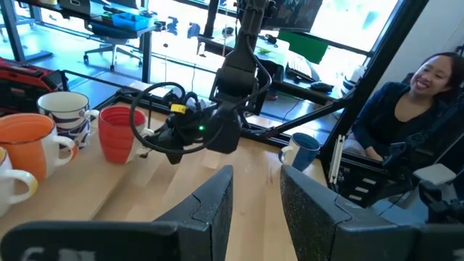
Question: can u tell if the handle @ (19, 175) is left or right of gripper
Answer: left

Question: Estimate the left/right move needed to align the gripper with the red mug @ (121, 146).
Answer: left: 242 millimeters

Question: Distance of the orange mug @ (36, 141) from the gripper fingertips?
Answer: around 415 millimeters

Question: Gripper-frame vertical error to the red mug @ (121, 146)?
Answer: down: 133 millimeters

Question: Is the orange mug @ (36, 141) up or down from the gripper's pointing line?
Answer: down

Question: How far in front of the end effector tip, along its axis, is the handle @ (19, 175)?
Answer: around 196 millimeters

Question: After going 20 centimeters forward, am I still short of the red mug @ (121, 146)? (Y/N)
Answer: Y

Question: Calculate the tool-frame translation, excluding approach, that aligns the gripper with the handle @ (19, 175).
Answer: left: 320 millimeters, down: 116 millimeters

